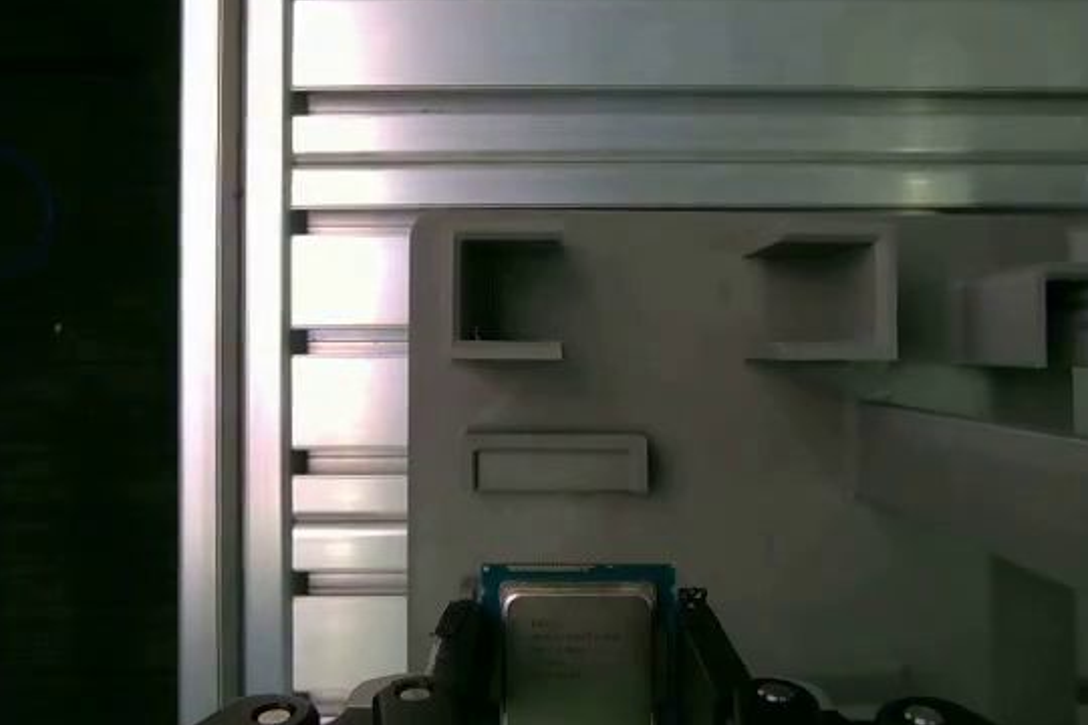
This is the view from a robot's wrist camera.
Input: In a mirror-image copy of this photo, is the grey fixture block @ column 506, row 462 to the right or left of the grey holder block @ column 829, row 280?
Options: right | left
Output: right
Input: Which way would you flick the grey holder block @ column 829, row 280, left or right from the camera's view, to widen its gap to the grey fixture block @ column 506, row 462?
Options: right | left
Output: right
